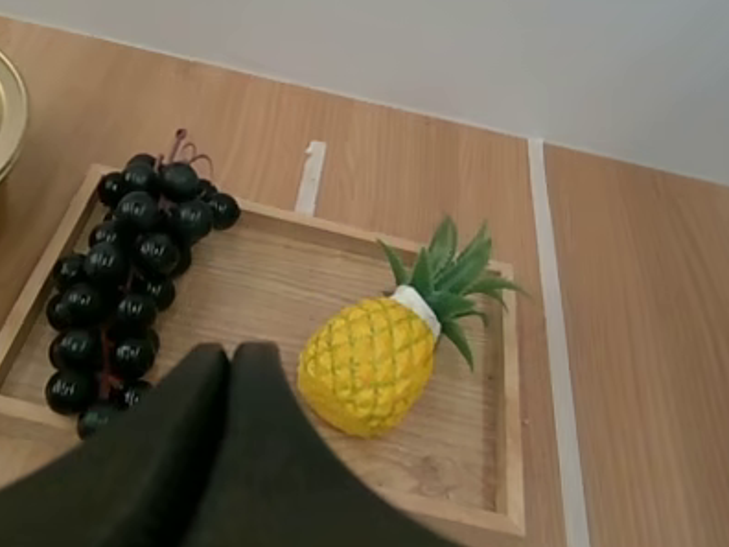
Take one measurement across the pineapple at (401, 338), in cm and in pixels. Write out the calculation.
Actual span ≈ 12.7 cm
Edge pixels: (337, 427), (484, 227)
Apparent span = √((484 − 337)² + (427 − 227)²) = 248 px
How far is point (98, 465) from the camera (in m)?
0.072
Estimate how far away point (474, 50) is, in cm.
51.4
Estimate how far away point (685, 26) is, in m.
0.474
